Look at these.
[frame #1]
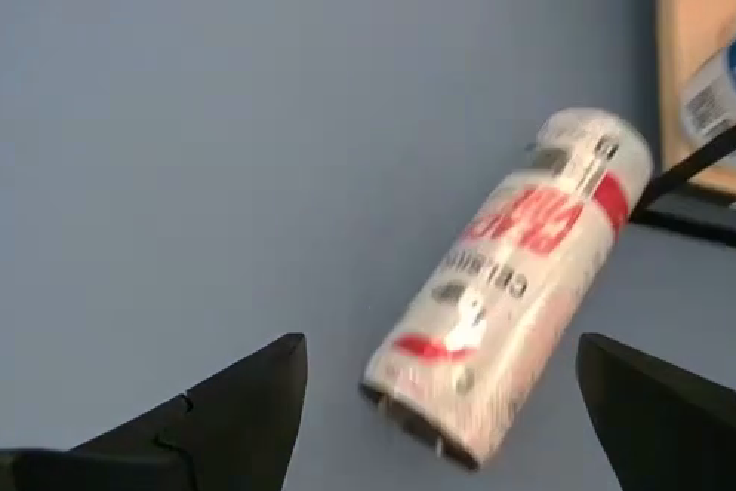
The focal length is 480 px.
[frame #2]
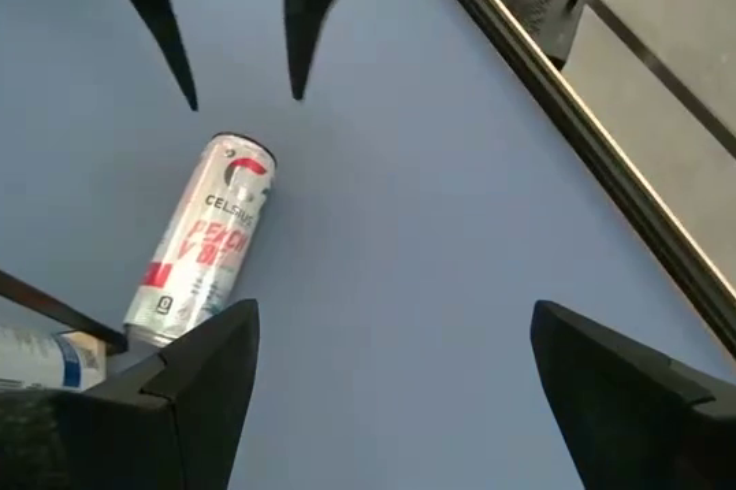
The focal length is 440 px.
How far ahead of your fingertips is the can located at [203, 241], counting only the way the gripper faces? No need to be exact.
Approximately 179 millimetres
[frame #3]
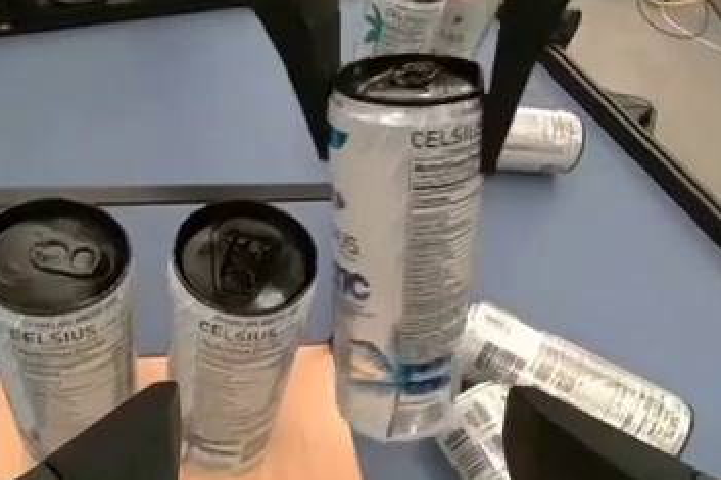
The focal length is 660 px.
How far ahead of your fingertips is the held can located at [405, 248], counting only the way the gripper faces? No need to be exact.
Approximately 130 millimetres
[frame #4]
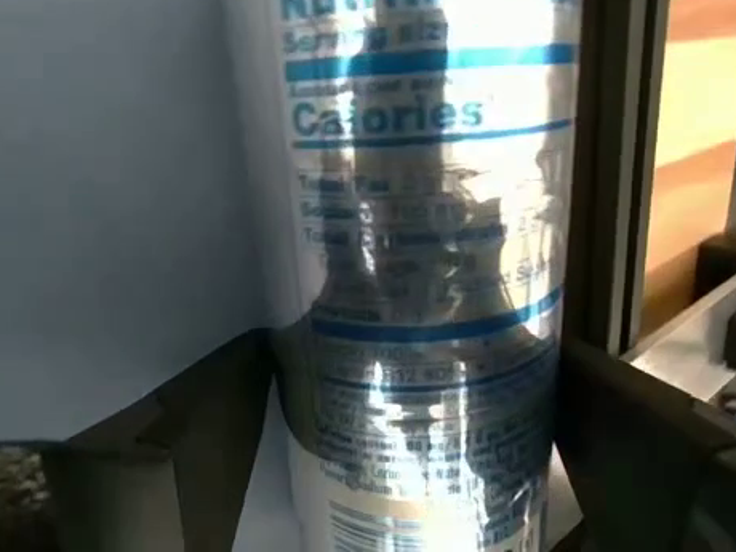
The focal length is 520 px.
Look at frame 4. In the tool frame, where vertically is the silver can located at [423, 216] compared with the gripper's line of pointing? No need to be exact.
37 millimetres up
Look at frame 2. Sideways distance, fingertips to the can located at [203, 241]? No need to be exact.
115 millimetres to the left
